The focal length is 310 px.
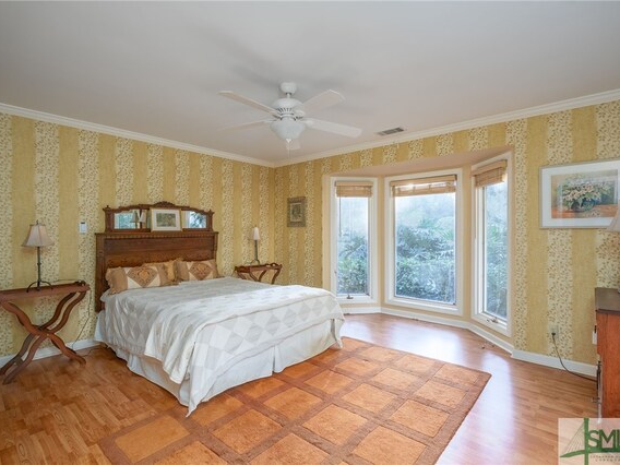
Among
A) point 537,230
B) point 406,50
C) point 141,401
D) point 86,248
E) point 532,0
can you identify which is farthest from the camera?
point 86,248

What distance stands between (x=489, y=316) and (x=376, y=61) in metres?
3.35

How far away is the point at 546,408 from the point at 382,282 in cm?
293

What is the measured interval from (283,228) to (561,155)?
396 centimetres

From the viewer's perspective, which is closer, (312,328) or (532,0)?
(532,0)

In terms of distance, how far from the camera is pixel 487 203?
3.96m

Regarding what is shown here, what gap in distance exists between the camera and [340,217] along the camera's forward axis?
202 inches

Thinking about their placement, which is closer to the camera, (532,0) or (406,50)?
(532,0)

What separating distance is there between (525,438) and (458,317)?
97.2 inches

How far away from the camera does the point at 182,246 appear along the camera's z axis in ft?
14.5

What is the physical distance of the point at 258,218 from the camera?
546cm

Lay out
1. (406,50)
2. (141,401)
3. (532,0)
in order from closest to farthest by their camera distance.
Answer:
(532,0)
(406,50)
(141,401)

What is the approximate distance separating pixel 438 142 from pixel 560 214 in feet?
4.98

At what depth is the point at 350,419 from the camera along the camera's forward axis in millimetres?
2209

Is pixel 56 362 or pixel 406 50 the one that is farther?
pixel 56 362

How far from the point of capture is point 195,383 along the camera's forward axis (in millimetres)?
2289

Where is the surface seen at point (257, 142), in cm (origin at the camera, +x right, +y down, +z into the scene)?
(-72, -124, 433)

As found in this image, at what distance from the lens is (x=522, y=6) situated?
1662 millimetres

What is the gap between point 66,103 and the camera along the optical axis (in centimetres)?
307

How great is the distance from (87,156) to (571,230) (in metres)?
5.21

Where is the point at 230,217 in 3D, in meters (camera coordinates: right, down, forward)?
(-1.27, -0.24, 5.08)

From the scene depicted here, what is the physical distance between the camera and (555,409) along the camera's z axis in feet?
7.42

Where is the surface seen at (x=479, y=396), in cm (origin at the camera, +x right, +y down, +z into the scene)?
(138, 133, 247)
